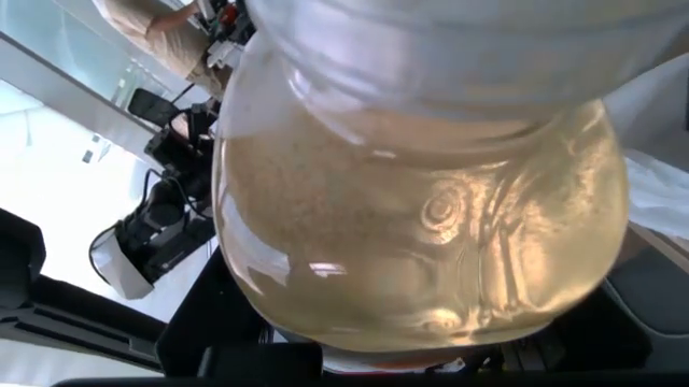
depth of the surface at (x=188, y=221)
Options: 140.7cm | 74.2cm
74.2cm
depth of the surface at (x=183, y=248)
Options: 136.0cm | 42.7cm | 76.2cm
76.2cm
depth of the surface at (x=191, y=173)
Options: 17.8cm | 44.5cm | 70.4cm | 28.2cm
70.4cm
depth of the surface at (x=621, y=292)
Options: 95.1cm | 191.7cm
95.1cm
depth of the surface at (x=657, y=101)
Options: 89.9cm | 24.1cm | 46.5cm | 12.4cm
46.5cm
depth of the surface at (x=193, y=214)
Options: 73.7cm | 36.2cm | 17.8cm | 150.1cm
73.7cm
